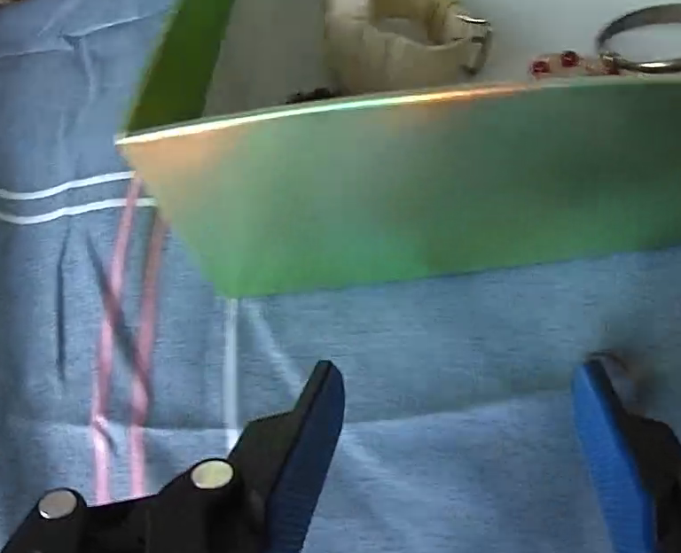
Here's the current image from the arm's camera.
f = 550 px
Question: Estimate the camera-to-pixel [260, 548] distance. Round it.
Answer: 7 cm

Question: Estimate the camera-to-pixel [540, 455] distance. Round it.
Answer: 13 cm

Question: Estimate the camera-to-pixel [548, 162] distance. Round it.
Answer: 12 cm

